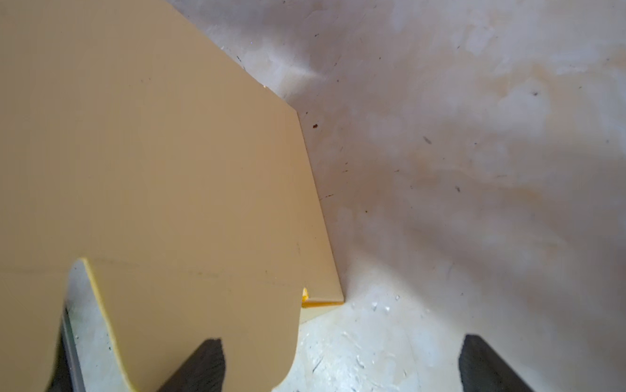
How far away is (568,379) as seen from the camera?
12.2cm

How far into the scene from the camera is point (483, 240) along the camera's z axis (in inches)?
6.00

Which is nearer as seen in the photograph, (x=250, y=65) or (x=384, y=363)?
(x=384, y=363)

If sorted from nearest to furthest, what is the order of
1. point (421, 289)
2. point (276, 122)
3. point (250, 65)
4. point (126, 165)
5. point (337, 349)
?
point (126, 165) → point (421, 289) → point (337, 349) → point (276, 122) → point (250, 65)

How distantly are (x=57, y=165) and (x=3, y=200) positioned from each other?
0.015 metres

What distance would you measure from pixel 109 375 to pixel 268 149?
1.031ft

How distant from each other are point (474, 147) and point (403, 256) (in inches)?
2.66

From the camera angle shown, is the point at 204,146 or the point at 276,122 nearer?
the point at 204,146

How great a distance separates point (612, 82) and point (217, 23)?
1.327ft

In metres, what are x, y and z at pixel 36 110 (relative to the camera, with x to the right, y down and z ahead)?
(-0.078, -0.023, 0.095)

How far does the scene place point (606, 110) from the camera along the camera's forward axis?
130 millimetres

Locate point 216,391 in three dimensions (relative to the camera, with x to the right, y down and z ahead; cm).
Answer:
(-2.7, 5.2, 9.6)

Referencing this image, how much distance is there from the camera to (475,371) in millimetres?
84

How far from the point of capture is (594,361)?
0.118 metres

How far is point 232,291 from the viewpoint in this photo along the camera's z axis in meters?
0.130

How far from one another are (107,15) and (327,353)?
0.191m

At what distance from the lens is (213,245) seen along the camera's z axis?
13.0cm

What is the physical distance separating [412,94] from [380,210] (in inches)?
2.86

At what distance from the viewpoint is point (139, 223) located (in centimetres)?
10.9

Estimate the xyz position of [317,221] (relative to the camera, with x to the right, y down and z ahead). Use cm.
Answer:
(0.4, 1.5, 21.0)

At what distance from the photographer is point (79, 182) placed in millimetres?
98

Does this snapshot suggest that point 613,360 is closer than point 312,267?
Yes

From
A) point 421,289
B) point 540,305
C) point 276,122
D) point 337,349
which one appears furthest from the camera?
point 276,122
